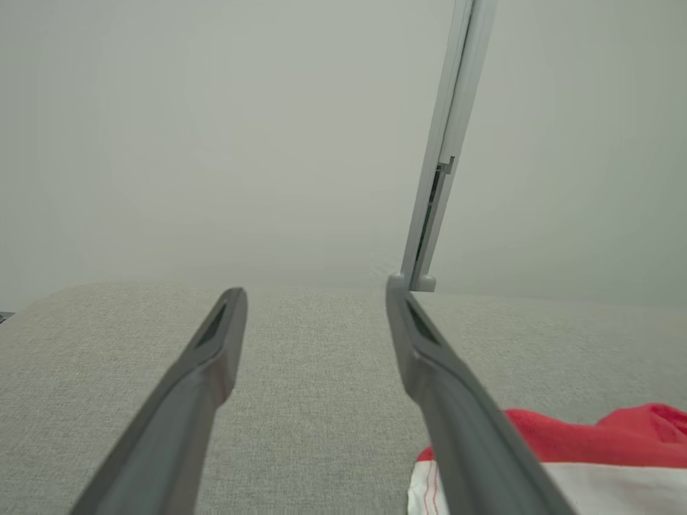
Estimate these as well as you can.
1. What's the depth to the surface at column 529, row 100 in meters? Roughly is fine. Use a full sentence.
Relative to the camera, the surface at column 529, row 100 sits at a depth of 0.69 m.
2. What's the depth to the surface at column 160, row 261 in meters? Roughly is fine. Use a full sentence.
Relative to the camera, the surface at column 160, row 261 sits at a depth of 0.75 m.
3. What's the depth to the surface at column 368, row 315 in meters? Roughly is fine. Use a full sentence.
Relative to the camera, the surface at column 368, row 315 sits at a depth of 0.39 m.
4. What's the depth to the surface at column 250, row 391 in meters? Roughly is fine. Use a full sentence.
Relative to the camera, the surface at column 250, row 391 sits at a depth of 0.26 m.
